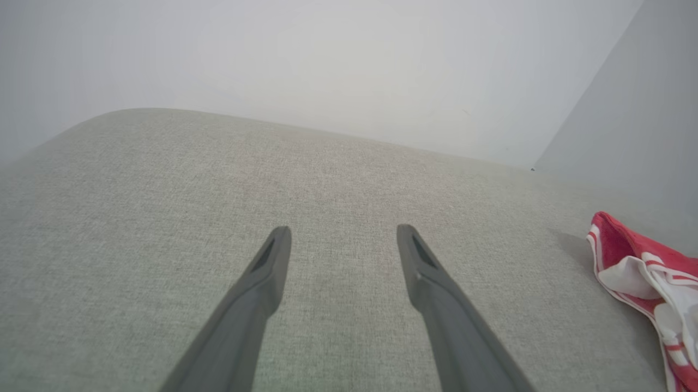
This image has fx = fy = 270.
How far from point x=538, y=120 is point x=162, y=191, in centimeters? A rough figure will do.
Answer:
77 centimeters
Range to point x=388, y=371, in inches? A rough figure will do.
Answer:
6 inches
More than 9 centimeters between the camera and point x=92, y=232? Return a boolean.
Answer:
true
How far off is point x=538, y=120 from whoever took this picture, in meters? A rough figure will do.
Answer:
0.64 meters
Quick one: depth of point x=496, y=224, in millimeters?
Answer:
264 millimeters
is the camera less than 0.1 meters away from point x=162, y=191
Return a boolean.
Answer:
false
